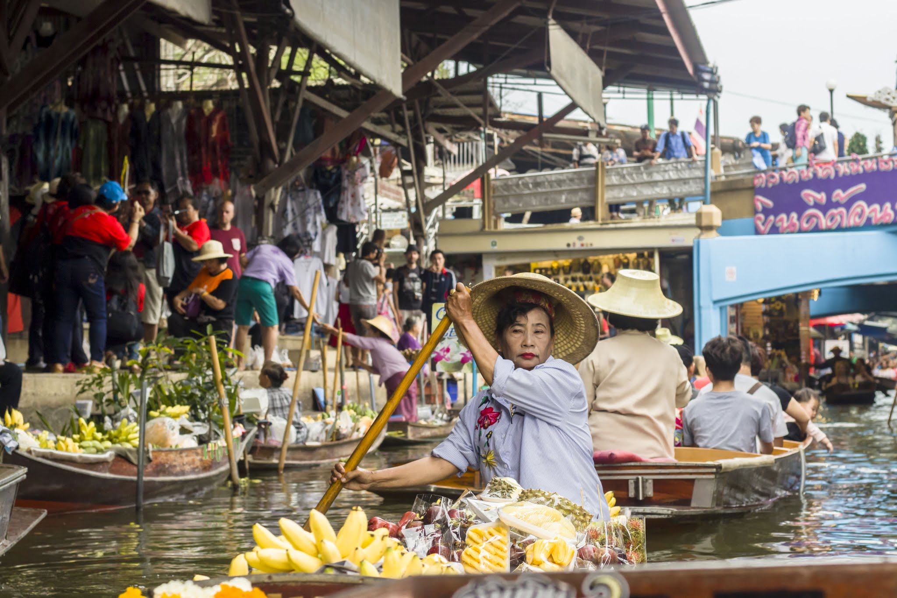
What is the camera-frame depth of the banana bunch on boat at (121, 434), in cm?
715.6
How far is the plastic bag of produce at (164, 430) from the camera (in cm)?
734.0
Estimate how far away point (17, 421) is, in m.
6.68
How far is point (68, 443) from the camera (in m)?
6.68
